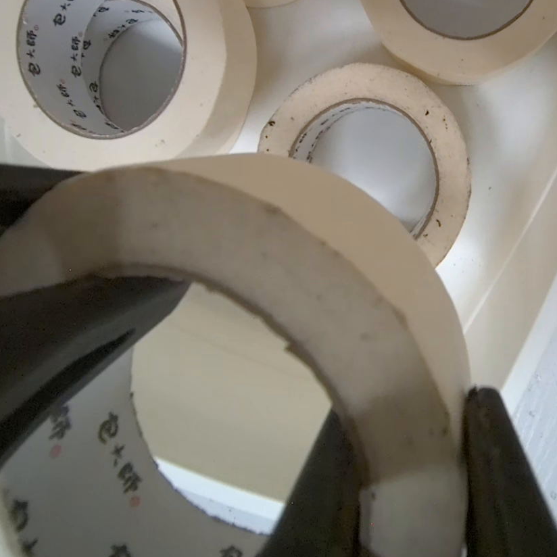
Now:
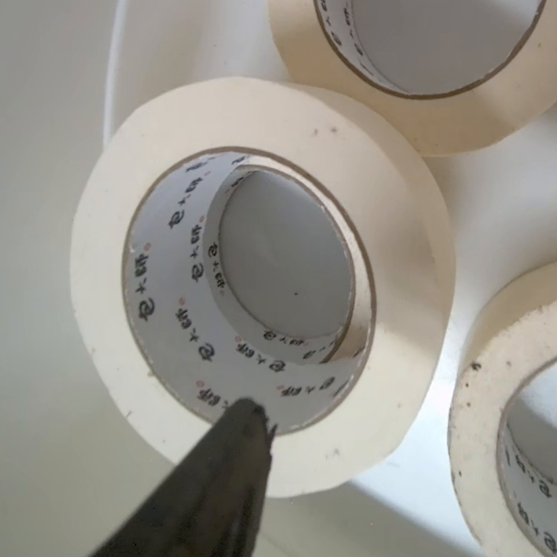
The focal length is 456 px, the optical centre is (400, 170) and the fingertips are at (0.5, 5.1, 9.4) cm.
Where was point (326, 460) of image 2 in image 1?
[156, 147]
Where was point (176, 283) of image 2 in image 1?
[58, 66]
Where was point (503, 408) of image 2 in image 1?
[290, 149]
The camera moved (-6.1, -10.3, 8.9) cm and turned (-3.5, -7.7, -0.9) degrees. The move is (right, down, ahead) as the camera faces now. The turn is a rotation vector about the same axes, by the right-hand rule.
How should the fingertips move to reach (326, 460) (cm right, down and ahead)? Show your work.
Same point in image 1: (156, 147)
Lens distortion: small
With the camera's turn undone = (156, 147) rotated by (3.5, 7.7, 0.9) degrees = (230, 118)
Parallax in y = 118 - 460 = -342 px
Pixels from centre = 118 - 170 = -52 px
Depth = (focal length * move down - pixels from centre * move ahead) / parallax = (456 * (-10.3) - (-52) * 8.9) / (-342) = (-4696.8 - (-462.8)) / (-342) = -4234 / (-342) = 12.4 cm
Right of the camera ~ -2.0 cm
Down from the camera ~ 7.4 cm
From the fingertips = (right, down, depth) - fingertips = (-2.0, 7.4, 12.4) - (0.5, 5.1, 9.4) = (-2.5, 2.3, 3.0) cm
Would the fingertips close on that exact spot? no
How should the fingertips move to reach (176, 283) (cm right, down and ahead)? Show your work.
Same point in image 1: (58, 66)
Lens distortion: small
With the camera's turn undone = (58, 66) rotated by (3.5, 7.7, 0.9) degrees = (143, 42)
Parallax in y = 42 - 283 = -241 px
Pixels from centre = 42 - 170 = -128 px
Depth = (focal length * move down - pixels from centre * move ahead) / parallax = (456 * (-10.3) - (-128) * 8.9) / (-241) = (-4696.8 - (-1139.2)) / (-241) = -3557.6 / (-241) = 14.8 cm
Right of the camera ~ -7.3 cm
Down from the camera ~ 3.4 cm
From the fingertips = (right, down, depth) - fingertips = (-7.3, 3.4, 14.8) - (0.5, 5.1, 9.4) = (-7.8, -1.7, 5.4) cm
Would the fingertips close on that exact spot? no
